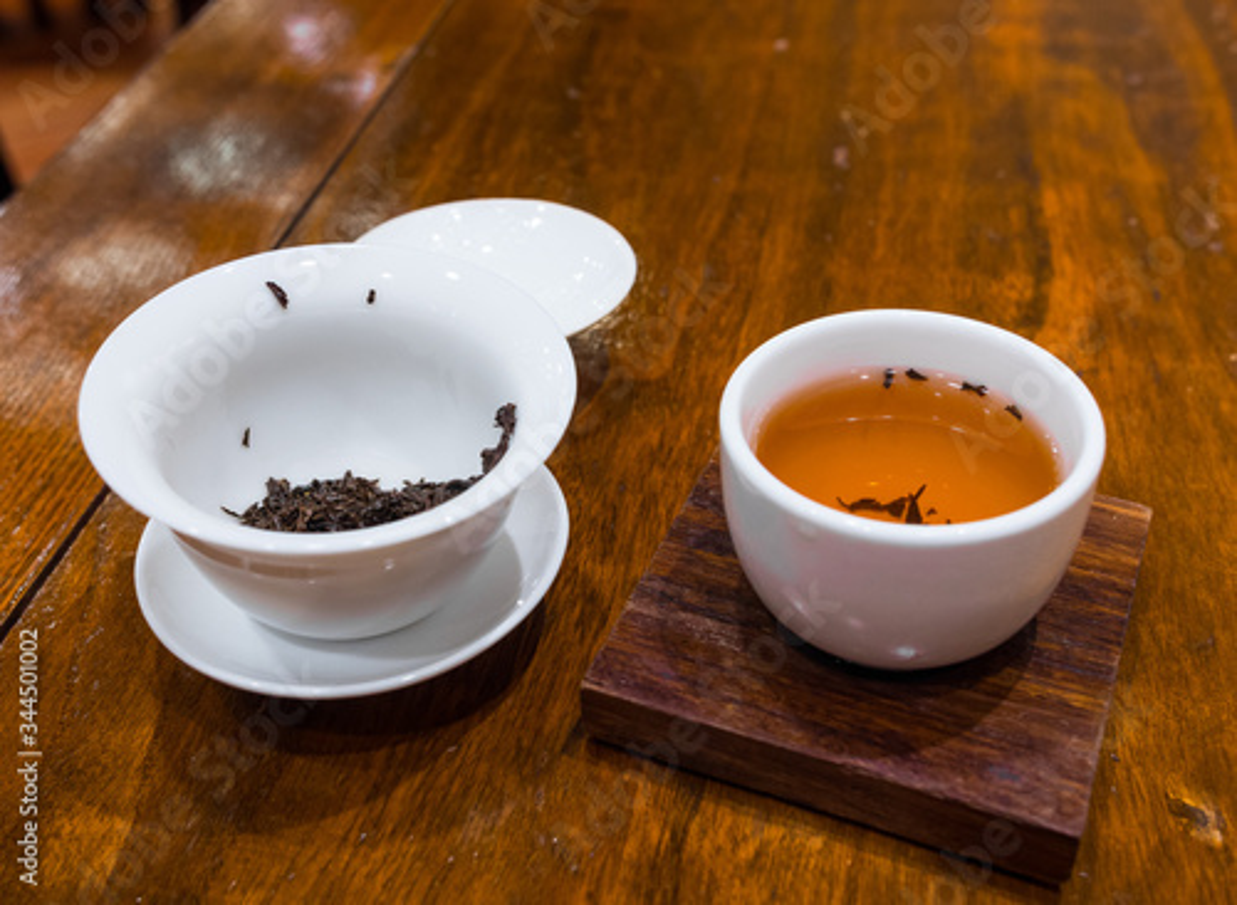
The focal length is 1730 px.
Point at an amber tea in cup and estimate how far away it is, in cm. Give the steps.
Location: (909, 446)
Endpoints: (758, 431), (1057, 461)
Span in pixels = √((1057 - 758)² + (461 - 431)²) = 301 px
Actual span ≈ 6.2 cm
Depth = focal length · actual span / span in pixels = 1730 · 6.2 / 301 = 35.6 cm
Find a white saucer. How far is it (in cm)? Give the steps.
Location: (372, 656)
Endpoints: (164, 641), (550, 582)
Span in pixels = √((550 - 164)² + (641 - 582)²) = 390 px
Actual span ≈ 7.9 cm
Depth = focal length · actual span / span in pixels = 1730 · 7.9 / 390 = 35.0 cm
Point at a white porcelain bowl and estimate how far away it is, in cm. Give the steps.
Location: (327, 419)
Endpoints: (85, 443), (575, 389)
Span in pixels = √((575 - 85)² + (443 - 389)²) = 493 px
Actual span ≈ 10.6 cm
Depth = focal length · actual span / span in pixels = 1730 · 10.6 / 493 = 37.2 cm
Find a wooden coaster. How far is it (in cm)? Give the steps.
Location: (874, 723)
Endpoints: (592, 663), (1102, 728)
Span in pixels = √((1102 - 592)² + (728 - 663)²) = 514 px
Actual span ≈ 9.9 cm
Depth = focal length · actual span / span in pixels = 1730 · 9.9 / 514 = 33.3 cm
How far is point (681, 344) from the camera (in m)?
0.45
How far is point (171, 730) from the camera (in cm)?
34.9
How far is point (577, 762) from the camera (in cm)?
34.2
